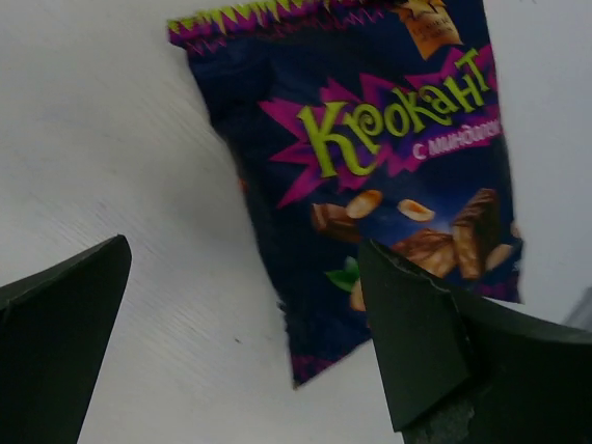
Q: Is the snack bag at x=353, y=106 leftward or rightward of the gripper?
A: Right.
Q: By how much should the gripper move forward to bring its tips level with the snack bag at x=353, y=106?
A: 8.6 centimetres.
